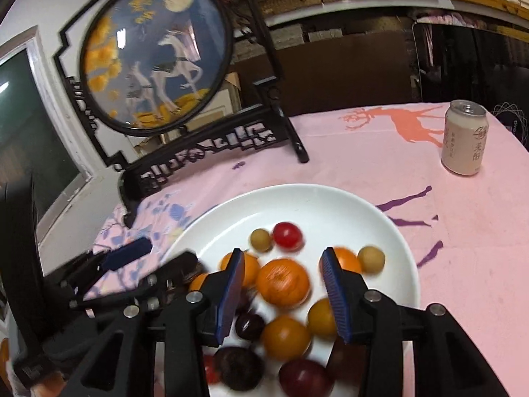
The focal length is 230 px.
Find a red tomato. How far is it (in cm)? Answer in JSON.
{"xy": [287, 235], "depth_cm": 21.5}
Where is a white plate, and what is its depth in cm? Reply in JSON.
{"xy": [324, 201], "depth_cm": 24.1}
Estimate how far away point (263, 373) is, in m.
0.131
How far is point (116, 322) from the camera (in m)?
0.055
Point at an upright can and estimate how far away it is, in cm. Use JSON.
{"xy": [464, 138], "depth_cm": 19.9}
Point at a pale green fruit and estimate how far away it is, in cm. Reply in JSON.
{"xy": [260, 240], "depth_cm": 22.6}
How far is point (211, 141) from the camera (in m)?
0.403
